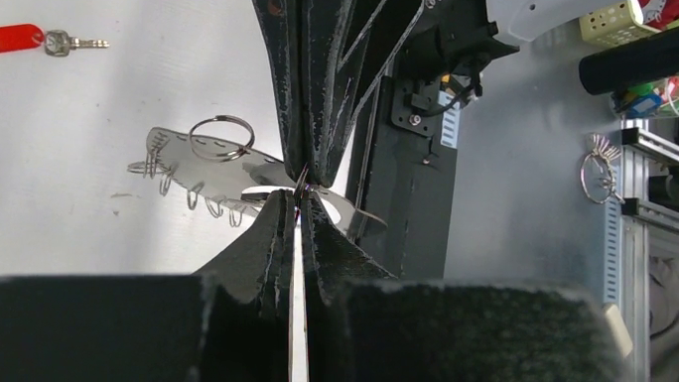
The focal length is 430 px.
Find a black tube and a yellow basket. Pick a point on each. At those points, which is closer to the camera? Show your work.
Black tube: pixel (676, 52), depth ≈ 61.2 cm
Yellow basket: pixel (611, 25), depth ≈ 68.9 cm
Comparison: 61.2 < 68.9
Closer: black tube
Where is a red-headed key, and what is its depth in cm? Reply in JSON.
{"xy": [15, 37], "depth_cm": 37.4}
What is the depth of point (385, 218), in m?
0.514
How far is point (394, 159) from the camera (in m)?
0.529
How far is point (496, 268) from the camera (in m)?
0.579
